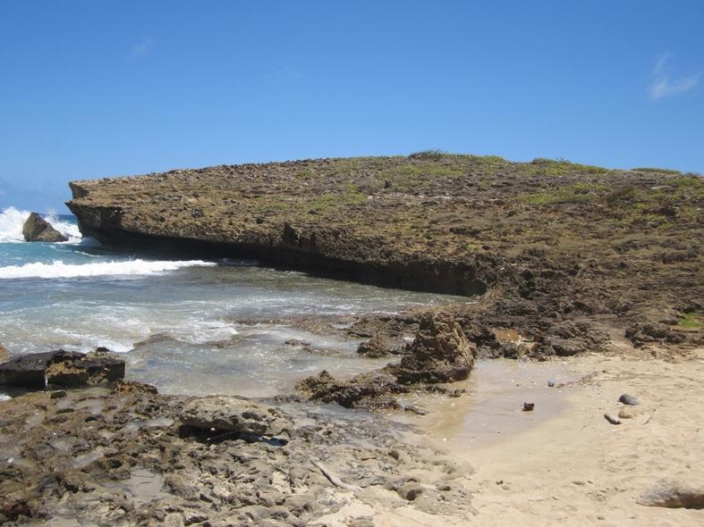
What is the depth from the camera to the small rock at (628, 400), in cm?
743.6
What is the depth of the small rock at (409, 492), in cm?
508.6
